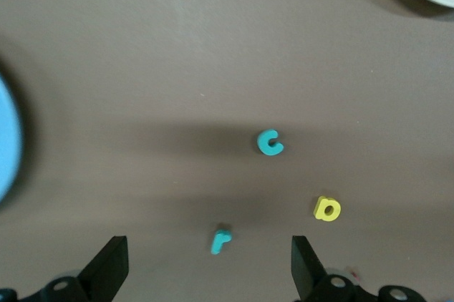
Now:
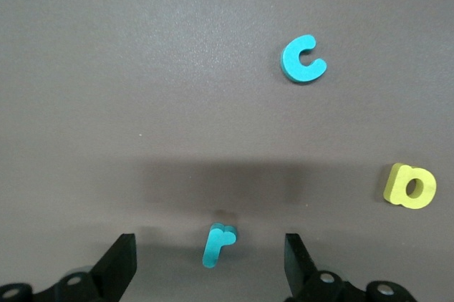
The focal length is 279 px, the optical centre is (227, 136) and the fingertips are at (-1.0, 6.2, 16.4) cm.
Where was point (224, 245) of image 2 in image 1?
[224, 242]
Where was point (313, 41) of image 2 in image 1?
[276, 133]
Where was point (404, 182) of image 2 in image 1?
[324, 207]
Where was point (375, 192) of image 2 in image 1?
[308, 211]
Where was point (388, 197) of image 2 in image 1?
[315, 215]
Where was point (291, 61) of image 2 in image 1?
[264, 144]
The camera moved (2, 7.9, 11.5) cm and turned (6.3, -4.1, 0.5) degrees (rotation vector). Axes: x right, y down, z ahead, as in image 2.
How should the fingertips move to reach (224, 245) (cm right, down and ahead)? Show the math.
Same point in image 1: (224, 242)
Lens distortion: small
Without the rotation = (224, 242) rotated by (-6.3, 4.1, -0.5) degrees = (245, 279)
Shift in y = 279 - 245 = 34 px
Pixels from centre = 279 - 136 = 143 px
Depth = (focal length * move down - pixels from centre * move ahead) / shift = (279 * 7.9 - 143 * 11.5) / 34 = (2204.1 - 1644.5) / 34 = 559.6 / 34 = 16.5 cm
Right of the camera = (x - centre x) * depth / focal length = (224 - 227) * 16.5 / 279 = -0.2 cm
Down from the camera = (y - centre y) * depth / focal length = (245 - 136) * 16.5 / 279 = 6.4 cm
Offset = (right, down, depth) - fingertips = (-0.2, 6.4, 16.5) - (-1.0, 6.2, 16.4) = (0.8, 0.2, 0.1) cm
Would the fingertips close on that exact spot? yes
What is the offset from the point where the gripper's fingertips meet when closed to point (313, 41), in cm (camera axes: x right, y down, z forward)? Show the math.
Same point in image 1: (276, 133)
Lens distortion: small
Without the rotation = (276, 133) rotated by (-6.3, 4.1, -0.5) degrees = (297, 163)
Shift in y = 163 - 41 = 122 px
Pixels from centre = 163 - 136 = 27 px
Depth = (focal length * move down - pixels from centre * move ahead) / shift = (279 * 7.9 - 27 * 11.5) / 122 = (2204.1 - 310.5) / 122 = 1893.6 / 122 = 15.5 cm
Right of the camera = (x - centre x) * depth / focal length = (313 - 227) * 15.5 / 279 = 4.8 cm
Down from the camera = (y - centre y) * depth / focal length = (41 - 136) * 15.5 / 279 = -5.3 cm
Offset = (right, down, depth) - fingertips = (4.8, -5.3, 15.5) - (-1.0, 6.2, 16.4) = (5.8, -11.5, -0.9) cm
Would the fingertips close on that exact spot? no
